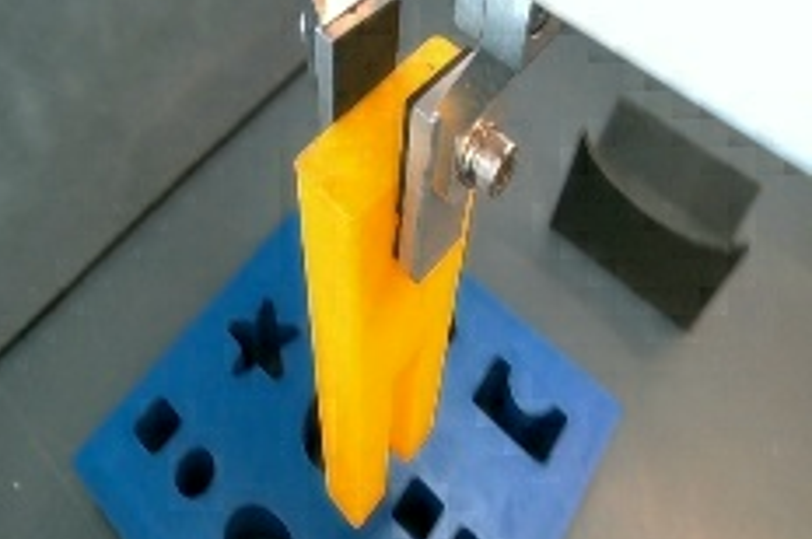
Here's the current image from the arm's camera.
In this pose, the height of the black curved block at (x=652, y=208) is 65 mm.
